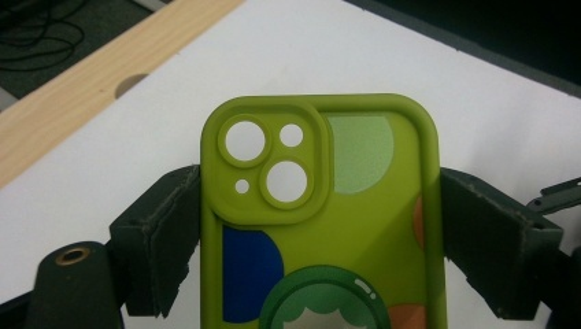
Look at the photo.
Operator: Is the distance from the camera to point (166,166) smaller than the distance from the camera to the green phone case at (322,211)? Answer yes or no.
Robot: no
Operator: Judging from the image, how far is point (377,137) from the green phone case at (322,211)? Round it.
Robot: Around 3 cm, point to point.
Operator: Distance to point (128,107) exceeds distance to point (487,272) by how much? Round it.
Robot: About 21 cm.
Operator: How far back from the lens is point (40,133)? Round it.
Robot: Depth: 28 cm.
